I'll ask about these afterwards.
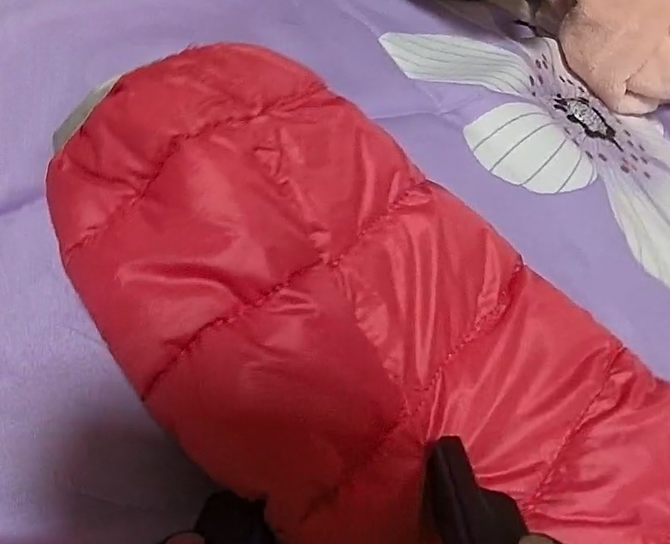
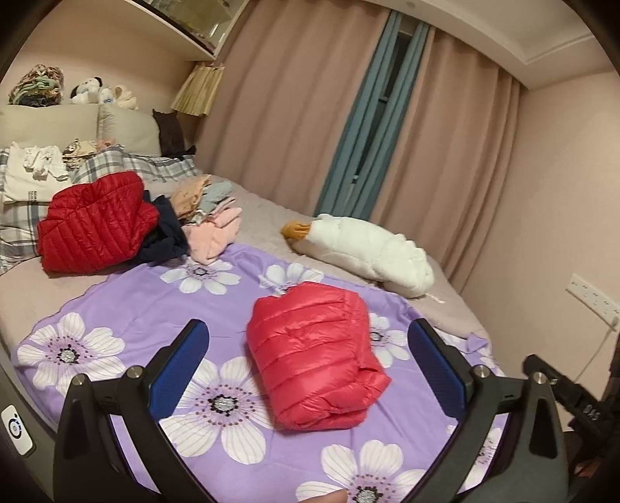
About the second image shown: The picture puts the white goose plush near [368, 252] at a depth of 82.6 cm.
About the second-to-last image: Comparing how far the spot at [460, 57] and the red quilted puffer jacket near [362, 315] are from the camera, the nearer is the red quilted puffer jacket near [362, 315].
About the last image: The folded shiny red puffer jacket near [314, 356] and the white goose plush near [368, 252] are 54.9 cm apart.
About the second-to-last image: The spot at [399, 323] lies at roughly 10.6 cm from the camera.
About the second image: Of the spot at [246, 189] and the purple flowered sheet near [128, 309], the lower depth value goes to the purple flowered sheet near [128, 309].
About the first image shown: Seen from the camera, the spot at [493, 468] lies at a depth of 10.1 cm.
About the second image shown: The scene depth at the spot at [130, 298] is 44.1 cm.
